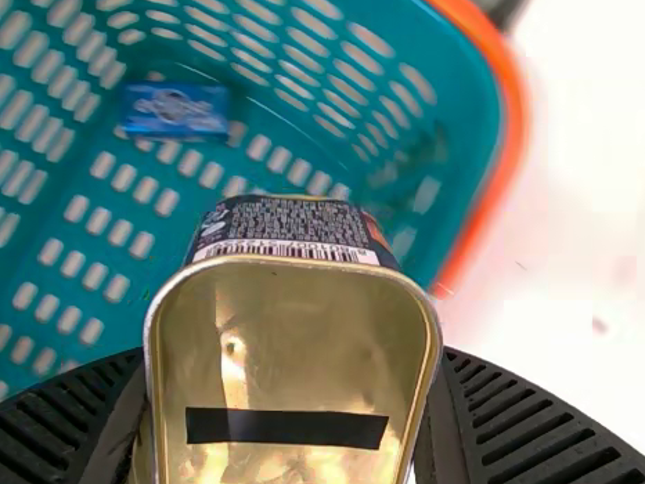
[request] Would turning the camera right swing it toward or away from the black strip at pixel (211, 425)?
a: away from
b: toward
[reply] a
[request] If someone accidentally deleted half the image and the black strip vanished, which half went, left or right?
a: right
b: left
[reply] b
